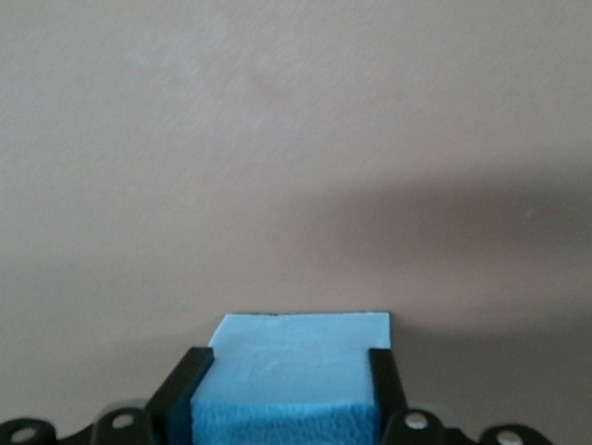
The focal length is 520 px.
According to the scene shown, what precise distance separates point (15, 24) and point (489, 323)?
0.670ft

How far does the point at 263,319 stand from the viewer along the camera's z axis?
18.8 cm

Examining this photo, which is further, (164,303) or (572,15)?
(164,303)

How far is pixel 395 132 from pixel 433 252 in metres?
0.04

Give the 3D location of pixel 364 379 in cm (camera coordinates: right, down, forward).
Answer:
(1.9, 4.3, 14.3)

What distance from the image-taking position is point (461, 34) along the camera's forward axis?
166 mm

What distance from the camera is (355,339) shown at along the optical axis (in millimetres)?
167

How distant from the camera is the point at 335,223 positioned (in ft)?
0.60

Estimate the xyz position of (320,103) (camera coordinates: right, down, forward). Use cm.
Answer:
(0.9, -4.1, 17.9)

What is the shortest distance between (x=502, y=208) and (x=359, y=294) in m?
0.06

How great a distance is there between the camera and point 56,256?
20.5 centimetres

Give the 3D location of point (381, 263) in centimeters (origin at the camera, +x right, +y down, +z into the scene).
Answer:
(3.0, 1.4, 18.4)

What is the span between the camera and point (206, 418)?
0.14 metres

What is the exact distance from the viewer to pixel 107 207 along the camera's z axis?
0.650 feet

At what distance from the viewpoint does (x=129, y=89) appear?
189mm

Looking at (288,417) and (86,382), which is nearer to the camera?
(288,417)

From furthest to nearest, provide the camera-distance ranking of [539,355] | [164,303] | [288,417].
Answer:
[164,303] > [539,355] > [288,417]

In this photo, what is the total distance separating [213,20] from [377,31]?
58 mm

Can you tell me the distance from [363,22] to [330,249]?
0.08m

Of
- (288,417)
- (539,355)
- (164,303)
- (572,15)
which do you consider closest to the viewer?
(288,417)

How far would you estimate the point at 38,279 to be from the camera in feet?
0.68

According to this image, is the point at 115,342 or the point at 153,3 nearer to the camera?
the point at 153,3

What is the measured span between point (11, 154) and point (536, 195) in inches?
7.59
